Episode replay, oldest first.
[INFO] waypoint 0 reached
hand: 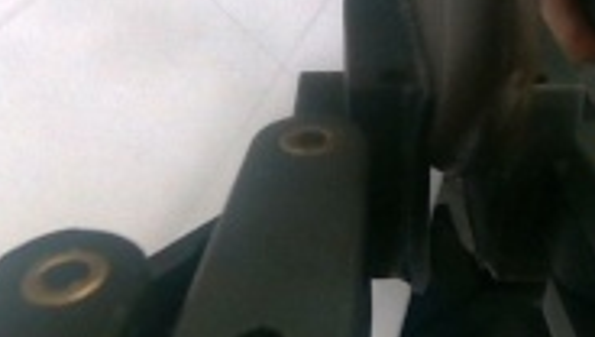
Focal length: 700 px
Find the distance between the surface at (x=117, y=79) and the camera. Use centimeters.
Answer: It's roughly 27.2 cm from the lens.
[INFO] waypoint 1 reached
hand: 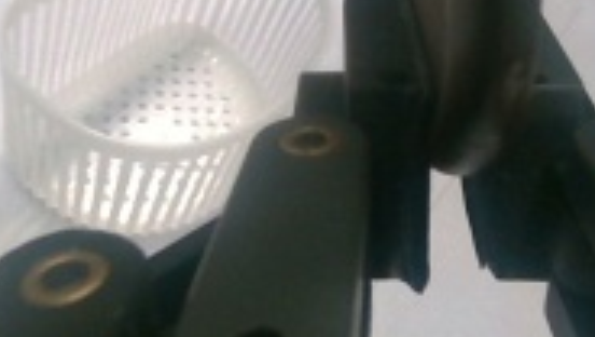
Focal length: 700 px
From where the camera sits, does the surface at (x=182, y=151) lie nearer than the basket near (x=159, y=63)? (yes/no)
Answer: Yes
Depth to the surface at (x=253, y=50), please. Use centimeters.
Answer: Roughly 36.1 cm from the viewpoint.
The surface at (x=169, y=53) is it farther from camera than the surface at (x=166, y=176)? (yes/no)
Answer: Yes
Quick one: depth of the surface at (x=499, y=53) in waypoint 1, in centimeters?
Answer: 7.3 cm or so.
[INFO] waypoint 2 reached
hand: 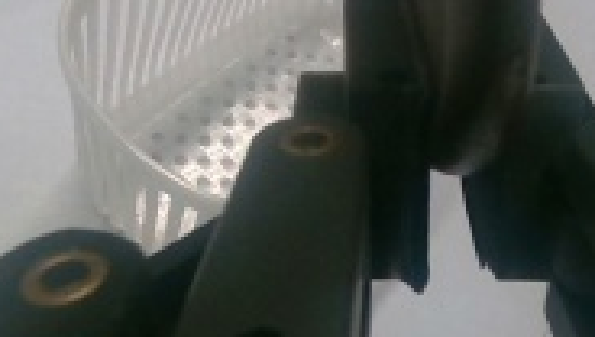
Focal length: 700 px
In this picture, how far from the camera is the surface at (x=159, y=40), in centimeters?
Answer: Somewhere near 23.2 cm.
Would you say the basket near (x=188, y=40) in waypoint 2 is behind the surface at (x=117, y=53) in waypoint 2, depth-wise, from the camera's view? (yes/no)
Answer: Yes
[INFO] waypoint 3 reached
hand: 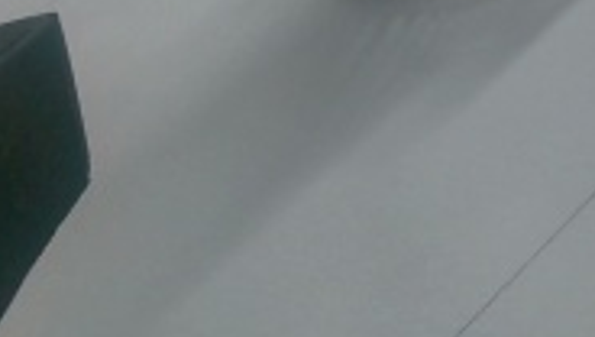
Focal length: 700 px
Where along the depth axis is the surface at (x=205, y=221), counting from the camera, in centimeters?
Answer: Around 22.5 cm.
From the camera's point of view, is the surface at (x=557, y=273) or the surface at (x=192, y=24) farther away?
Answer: The surface at (x=192, y=24) is farther.
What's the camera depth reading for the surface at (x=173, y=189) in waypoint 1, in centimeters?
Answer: The depth is 27.4 cm.
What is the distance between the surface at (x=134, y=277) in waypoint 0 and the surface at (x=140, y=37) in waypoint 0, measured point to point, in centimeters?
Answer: About 23.3 cm apart.
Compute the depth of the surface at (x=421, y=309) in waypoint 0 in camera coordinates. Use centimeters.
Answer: I'd say 32.6 cm.
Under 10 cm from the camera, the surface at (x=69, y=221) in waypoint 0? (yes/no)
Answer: No
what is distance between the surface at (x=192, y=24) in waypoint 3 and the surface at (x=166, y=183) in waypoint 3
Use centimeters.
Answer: Best guess: 6.5 cm.
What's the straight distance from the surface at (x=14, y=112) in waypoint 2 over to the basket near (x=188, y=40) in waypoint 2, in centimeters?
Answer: approx 6.3 cm
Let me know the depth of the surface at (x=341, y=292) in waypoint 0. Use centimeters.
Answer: I'd estimate 6.1 cm.
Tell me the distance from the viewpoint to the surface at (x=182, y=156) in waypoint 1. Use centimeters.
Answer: Its depth is about 24.7 cm.
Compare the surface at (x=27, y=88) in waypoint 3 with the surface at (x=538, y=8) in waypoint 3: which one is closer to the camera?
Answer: It's the surface at (x=27, y=88) in waypoint 3.
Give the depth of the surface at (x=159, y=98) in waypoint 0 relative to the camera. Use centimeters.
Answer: Approximately 28.1 cm.
